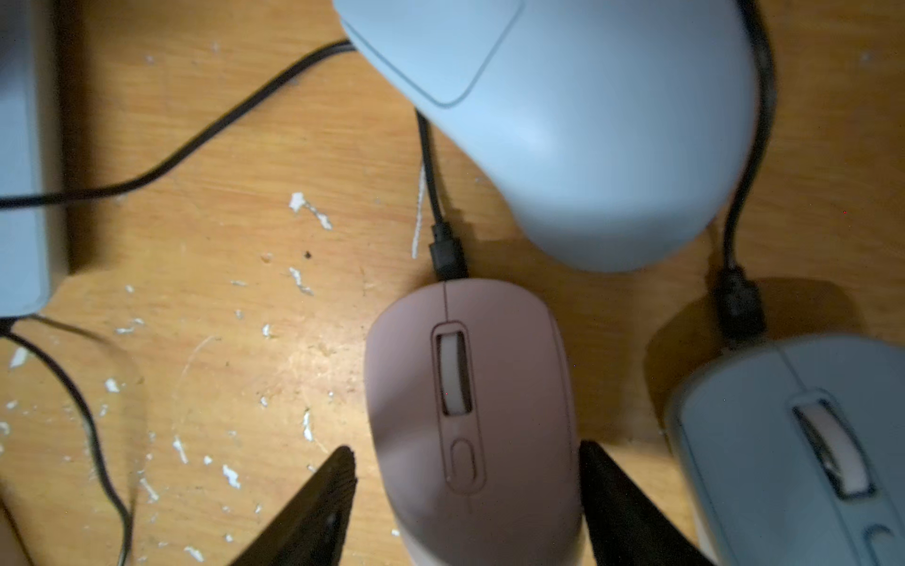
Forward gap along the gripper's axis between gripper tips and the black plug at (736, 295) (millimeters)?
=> Estimated 14 millimeters.
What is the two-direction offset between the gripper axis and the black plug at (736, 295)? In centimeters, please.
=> You'd move 7.6 centimeters right and 4.6 centimeters up.
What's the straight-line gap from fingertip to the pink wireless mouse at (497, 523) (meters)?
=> Close to 0.026 meters.
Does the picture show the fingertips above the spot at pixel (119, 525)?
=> Yes.
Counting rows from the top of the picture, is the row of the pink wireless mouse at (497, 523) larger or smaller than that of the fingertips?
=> The row number is larger for the pink wireless mouse at (497, 523).
